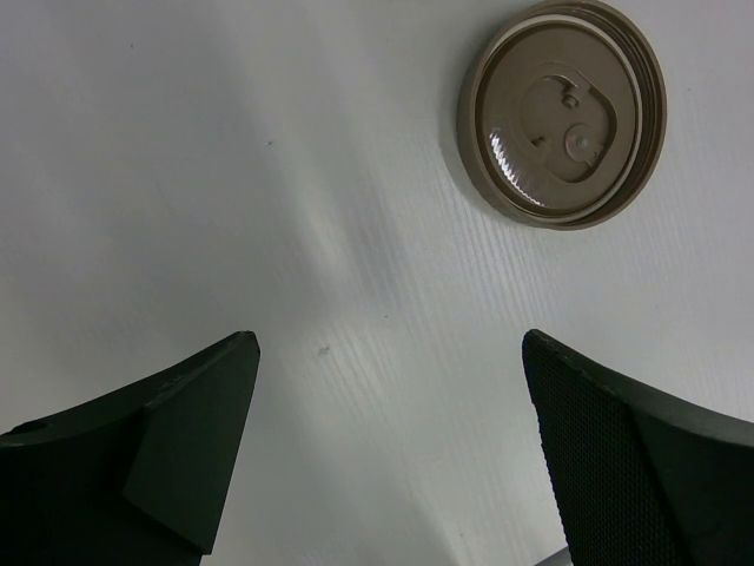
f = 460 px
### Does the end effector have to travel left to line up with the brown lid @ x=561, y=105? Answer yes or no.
No.

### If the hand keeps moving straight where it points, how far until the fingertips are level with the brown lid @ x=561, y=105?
15.2 centimetres.

